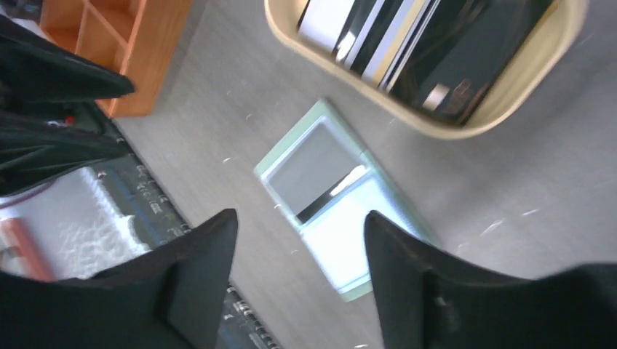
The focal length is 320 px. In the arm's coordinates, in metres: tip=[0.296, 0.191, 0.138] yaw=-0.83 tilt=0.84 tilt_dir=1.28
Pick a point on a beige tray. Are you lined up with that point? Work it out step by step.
Beige tray: at (549, 41)
Spot straight below the gripper: (379, 175)
Offset right in the image: about 0.100 m
Offset up in the image: about 0.085 m
Image right, in the arm's axes = (cos(yaw), sin(yaw)) = (cos(-0.83), sin(-0.83)) = (0.675, -0.738)
Image up, in the arm's axes = (-sin(yaw), cos(yaw)) = (0.738, 0.675)
Move = offset right * image right + offset up * image up = 0.100 * (0.675, -0.738) + 0.085 * (0.738, 0.675) = (0.130, -0.016) m
New position = tip + move = (0.296, 0.191) + (0.130, -0.016) = (0.426, 0.175) m
Length of the move = sqrt(0.130^2 + (-0.016)^2) = 0.131 m
Lined up (within 0.02 m)? 0.131 >= 0.02, so no
